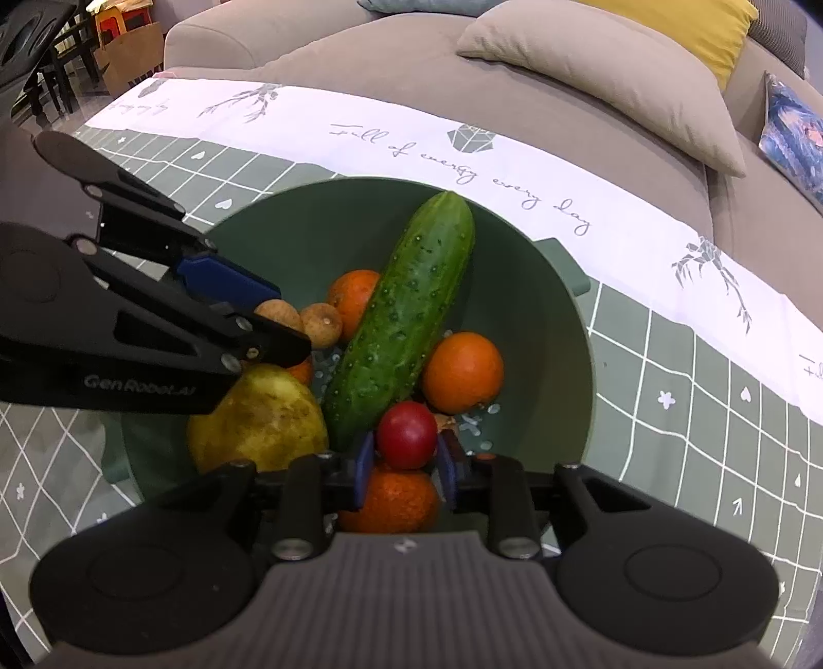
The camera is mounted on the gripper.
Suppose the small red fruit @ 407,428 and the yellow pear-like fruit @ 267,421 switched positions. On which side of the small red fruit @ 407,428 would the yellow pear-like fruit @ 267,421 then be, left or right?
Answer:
Right
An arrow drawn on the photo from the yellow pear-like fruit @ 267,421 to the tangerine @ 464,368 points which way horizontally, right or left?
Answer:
Right
